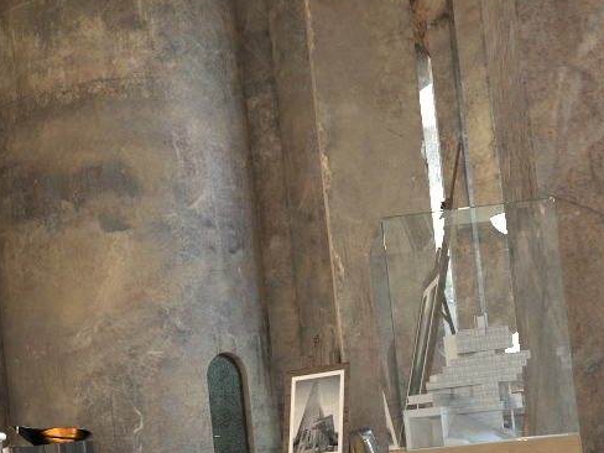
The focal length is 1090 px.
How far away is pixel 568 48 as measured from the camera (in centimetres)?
499

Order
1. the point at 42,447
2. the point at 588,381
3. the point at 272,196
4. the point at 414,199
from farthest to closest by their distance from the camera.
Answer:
the point at 272,196 → the point at 42,447 → the point at 414,199 → the point at 588,381

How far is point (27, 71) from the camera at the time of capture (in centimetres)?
1939

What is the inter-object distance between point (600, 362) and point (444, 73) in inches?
352

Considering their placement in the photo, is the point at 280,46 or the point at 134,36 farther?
the point at 280,46

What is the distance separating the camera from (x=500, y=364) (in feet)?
103

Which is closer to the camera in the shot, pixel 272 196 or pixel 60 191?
pixel 60 191

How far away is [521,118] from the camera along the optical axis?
16.6 ft

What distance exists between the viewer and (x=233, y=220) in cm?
1965

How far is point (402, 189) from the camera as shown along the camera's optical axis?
12009mm

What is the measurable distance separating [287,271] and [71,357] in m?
4.44

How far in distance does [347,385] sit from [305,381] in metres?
0.47

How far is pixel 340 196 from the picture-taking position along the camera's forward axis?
39.4ft

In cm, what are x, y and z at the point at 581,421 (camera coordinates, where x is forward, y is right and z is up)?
(466, 119, -83)

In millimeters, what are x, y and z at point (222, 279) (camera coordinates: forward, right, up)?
(19116, -1389, -907)

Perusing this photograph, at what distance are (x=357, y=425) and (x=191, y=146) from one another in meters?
8.93

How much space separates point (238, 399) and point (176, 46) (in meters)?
6.20

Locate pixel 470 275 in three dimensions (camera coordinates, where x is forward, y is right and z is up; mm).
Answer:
(57695, 8707, -2597)

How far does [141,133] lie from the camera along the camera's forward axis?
18990mm

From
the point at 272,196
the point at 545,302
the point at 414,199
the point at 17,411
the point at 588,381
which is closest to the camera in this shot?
the point at 588,381

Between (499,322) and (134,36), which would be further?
(499,322)

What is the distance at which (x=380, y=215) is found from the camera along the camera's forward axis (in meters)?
12.0

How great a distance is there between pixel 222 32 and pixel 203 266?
174 inches
